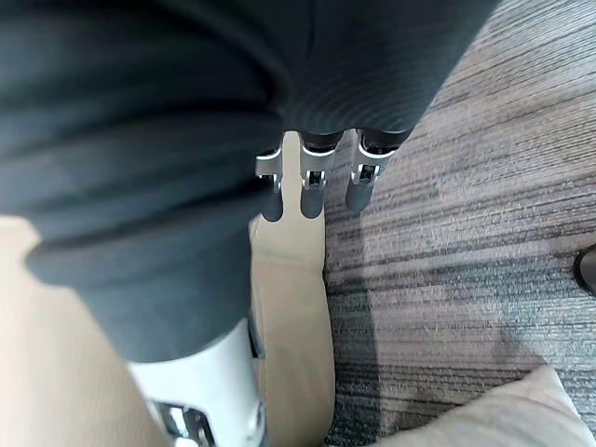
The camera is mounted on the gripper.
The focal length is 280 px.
[INFO] point (x=277, y=433) z-depth (millimetres): 274
[INFO] depth reading for point (x=208, y=131) (millimetres): 47
[INFO] viewer distance to point (x=300, y=94) (millimetres): 66
[INFO] depth of point (x=433, y=88) (millimetres): 74
[INFO] distance between point (x=208, y=131) and point (x=337, y=81) (millimetres): 36
